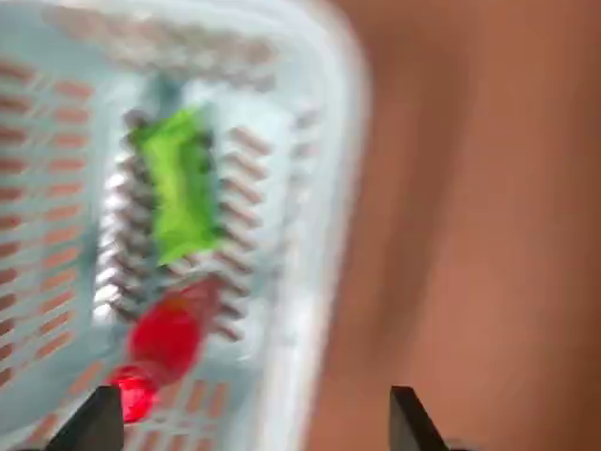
### In this image, how far are the gripper's fingertips from the green snack located at x=169, y=145? Tell me briefly.
Straight-line range from the fingertips to the green snack located at x=169, y=145: 10.0 in.

